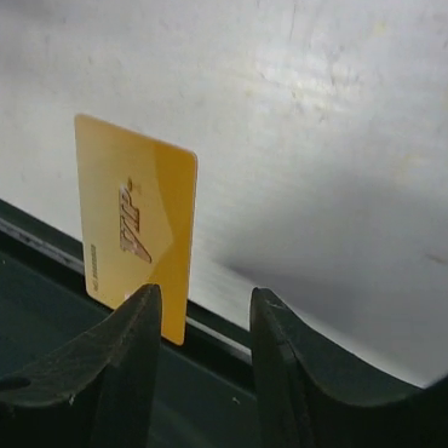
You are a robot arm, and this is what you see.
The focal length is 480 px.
**Tell me the along-axis distance from the gripper's tips to the gold credit card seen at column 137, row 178. Measure in m. A rough figure will do.**
roughly 0.04 meters

**gripper axis vs the gold credit card: inside 0.04 meters? Reply YES or NO.**
YES

